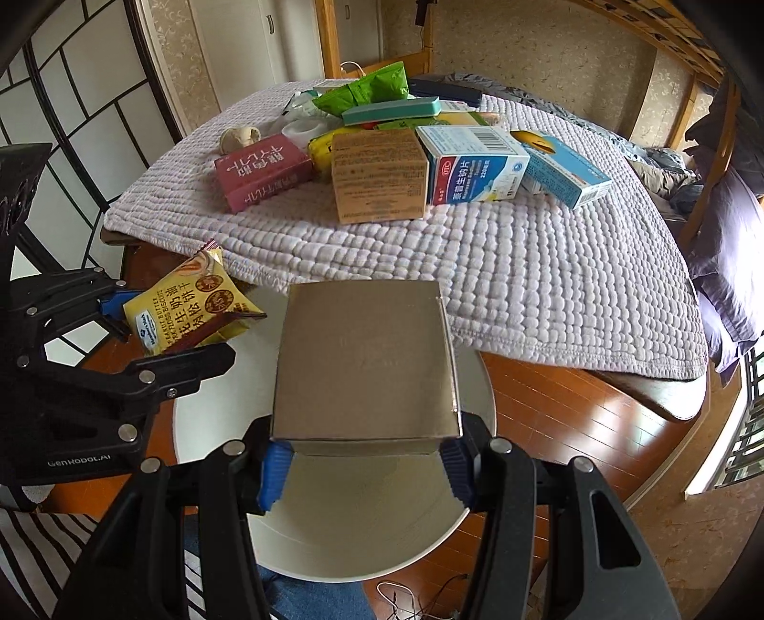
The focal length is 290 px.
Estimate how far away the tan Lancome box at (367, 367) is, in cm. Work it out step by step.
Real span ≈ 5.2 cm
Endpoints: (277, 369), (455, 366)
Span in the image = sqrt((455 - 277)^2 + (369 - 366)^2) = 178 px
Distance = focal length * real span / span in the image = 290 * 5.2 / 178 = 8.5 cm
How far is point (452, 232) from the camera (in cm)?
18.9
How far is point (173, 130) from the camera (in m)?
0.908
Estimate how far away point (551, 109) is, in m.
1.207
